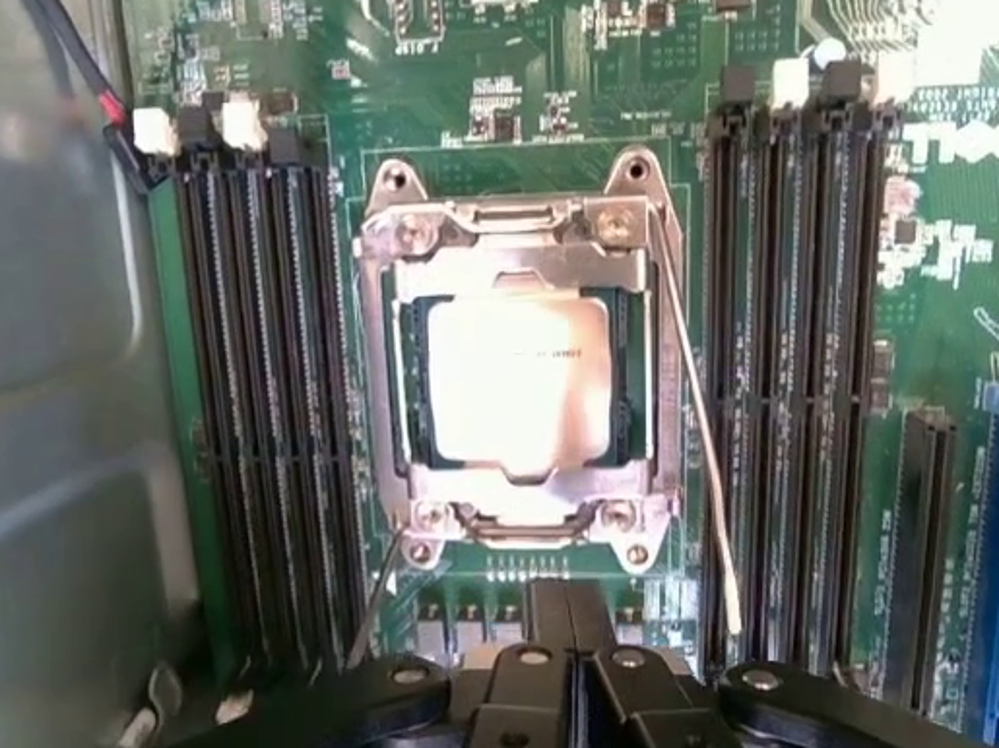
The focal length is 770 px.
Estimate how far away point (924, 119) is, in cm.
16.7
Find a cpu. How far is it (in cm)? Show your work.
Location: (515, 378)
Opposite edges: (520, 291), (520, 481)
Size in the image = 481 - 291 = 190 px
Real size ~ 4.6 cm
Distance = focal length * real size / size in the image = 770 * 4.6 / 190 = 18.6 cm
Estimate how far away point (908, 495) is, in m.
0.18
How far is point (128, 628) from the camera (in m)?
0.19
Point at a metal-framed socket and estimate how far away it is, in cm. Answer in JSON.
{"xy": [518, 231], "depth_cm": 17.6}
